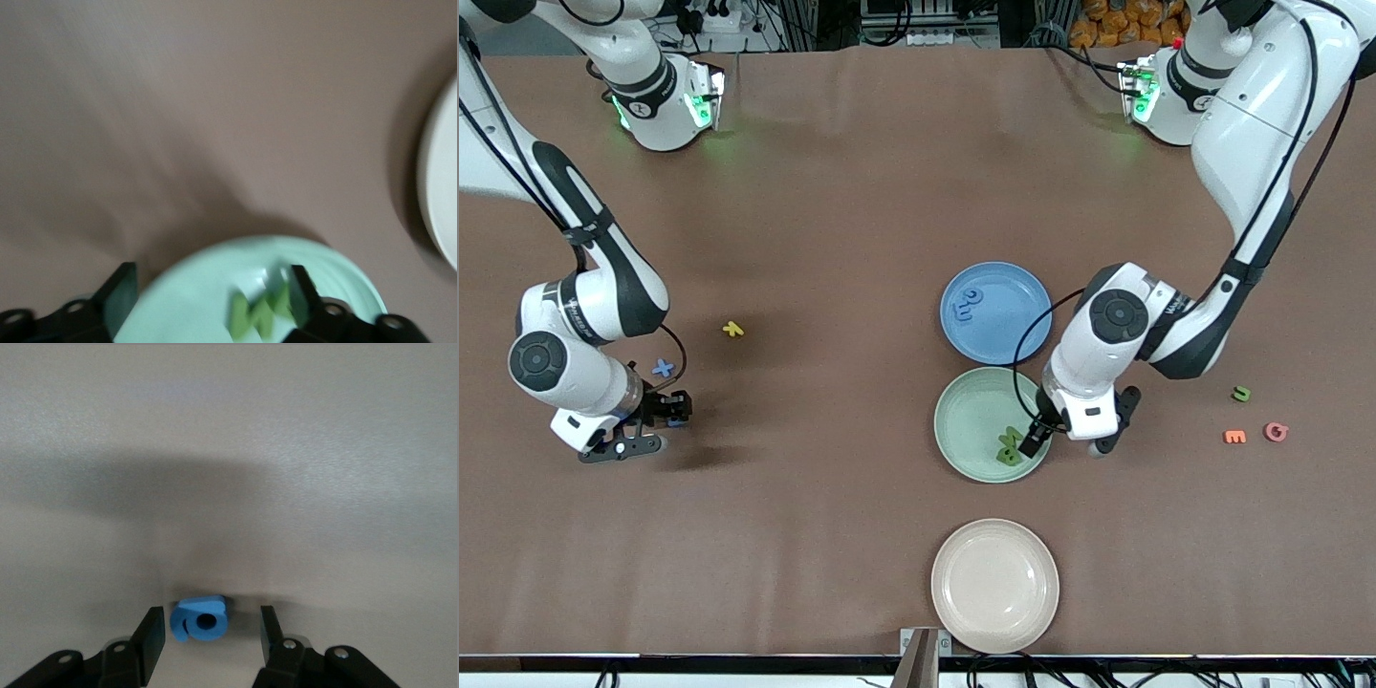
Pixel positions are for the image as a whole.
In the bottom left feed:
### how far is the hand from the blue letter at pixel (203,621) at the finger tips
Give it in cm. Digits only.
0.7

